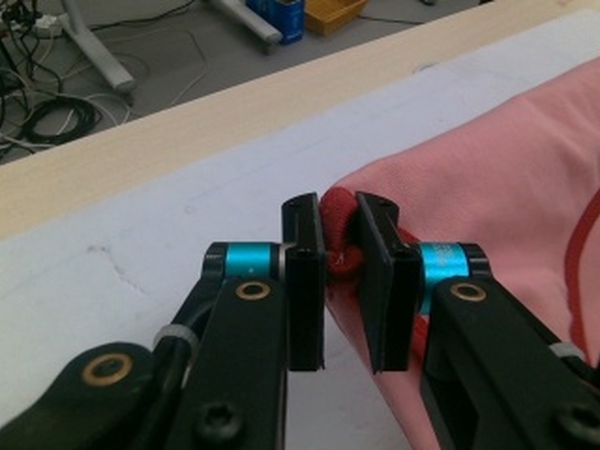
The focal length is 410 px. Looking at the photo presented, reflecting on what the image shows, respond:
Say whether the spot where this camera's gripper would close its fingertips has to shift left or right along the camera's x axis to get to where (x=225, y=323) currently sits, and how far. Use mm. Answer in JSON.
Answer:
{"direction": "left", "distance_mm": 21}

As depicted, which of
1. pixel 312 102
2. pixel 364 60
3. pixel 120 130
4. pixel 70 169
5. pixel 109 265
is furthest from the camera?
pixel 364 60

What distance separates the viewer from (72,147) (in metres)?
0.280

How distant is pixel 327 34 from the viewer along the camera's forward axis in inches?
62.09

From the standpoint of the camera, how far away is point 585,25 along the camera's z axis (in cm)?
42.3

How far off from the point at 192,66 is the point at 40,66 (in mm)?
496

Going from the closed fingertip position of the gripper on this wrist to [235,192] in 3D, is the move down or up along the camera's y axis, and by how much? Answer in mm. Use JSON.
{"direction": "up", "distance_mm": 22}

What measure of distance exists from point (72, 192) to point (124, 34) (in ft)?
4.920

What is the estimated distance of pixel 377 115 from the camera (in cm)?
29.8

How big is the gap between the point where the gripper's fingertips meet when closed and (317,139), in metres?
0.175

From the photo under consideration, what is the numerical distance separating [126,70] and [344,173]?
135.2cm

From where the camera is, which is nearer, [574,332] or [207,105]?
[574,332]

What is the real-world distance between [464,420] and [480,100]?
0.309 m

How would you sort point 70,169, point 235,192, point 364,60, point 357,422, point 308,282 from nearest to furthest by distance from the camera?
point 308,282 < point 357,422 < point 235,192 < point 70,169 < point 364,60

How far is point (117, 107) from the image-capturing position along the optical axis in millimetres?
1245

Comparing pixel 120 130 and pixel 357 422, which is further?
pixel 120 130

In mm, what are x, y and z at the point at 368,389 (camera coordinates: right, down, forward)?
(30, 73, 180)

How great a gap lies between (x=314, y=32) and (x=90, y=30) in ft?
2.736

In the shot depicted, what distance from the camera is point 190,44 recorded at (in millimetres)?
1486

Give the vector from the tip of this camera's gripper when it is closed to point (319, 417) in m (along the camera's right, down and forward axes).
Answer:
(-0.002, 0.079, 0.060)

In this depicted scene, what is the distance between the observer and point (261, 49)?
1.501 m

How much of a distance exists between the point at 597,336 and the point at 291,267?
190 millimetres

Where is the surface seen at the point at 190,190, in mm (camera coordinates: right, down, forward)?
(-65, -20, 240)

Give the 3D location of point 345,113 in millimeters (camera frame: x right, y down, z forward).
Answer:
(34, -81, 296)

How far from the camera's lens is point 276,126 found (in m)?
0.304

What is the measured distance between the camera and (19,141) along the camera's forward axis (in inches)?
44.67
